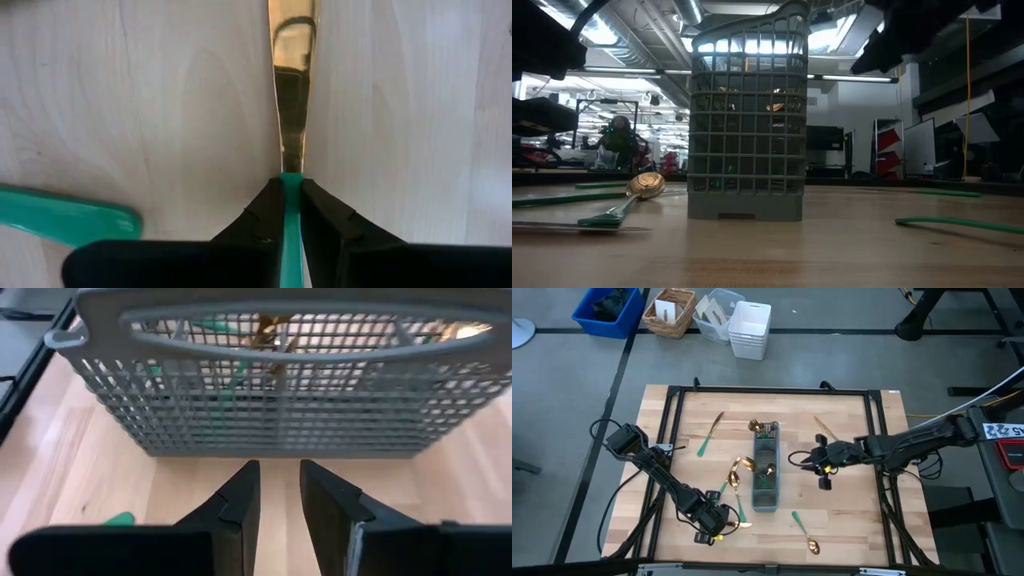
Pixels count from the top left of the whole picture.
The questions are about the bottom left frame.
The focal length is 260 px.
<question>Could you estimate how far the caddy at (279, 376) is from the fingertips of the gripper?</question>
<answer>3.8 inches</answer>
